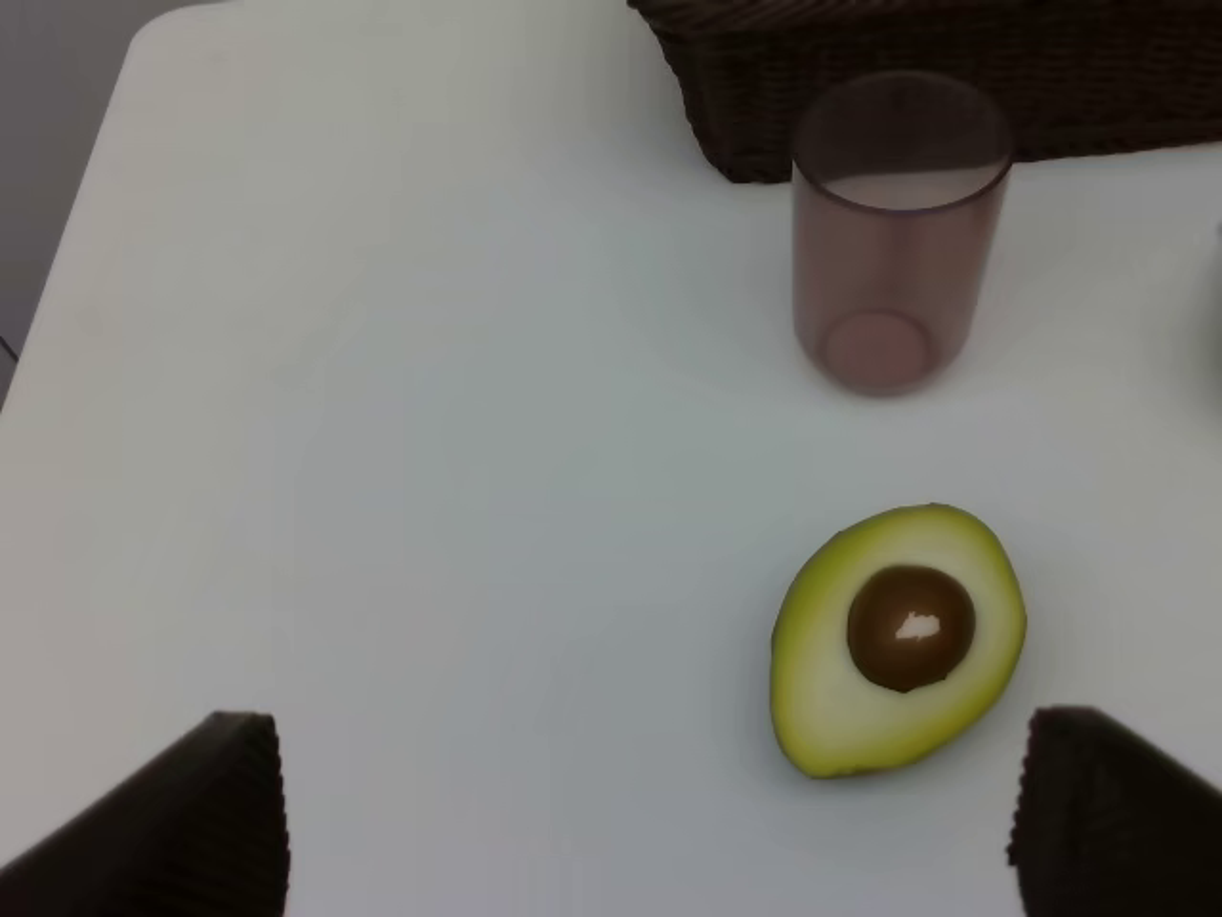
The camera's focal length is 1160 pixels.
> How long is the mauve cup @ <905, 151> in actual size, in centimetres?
10.0 cm
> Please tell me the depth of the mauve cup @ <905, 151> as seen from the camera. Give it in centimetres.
32.8 cm
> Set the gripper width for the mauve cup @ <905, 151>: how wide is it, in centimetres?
5.6 cm
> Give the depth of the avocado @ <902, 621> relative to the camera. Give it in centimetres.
29.3 cm
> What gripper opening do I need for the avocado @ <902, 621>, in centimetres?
7.1 cm
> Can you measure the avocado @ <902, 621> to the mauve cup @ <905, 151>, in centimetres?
13.2 cm
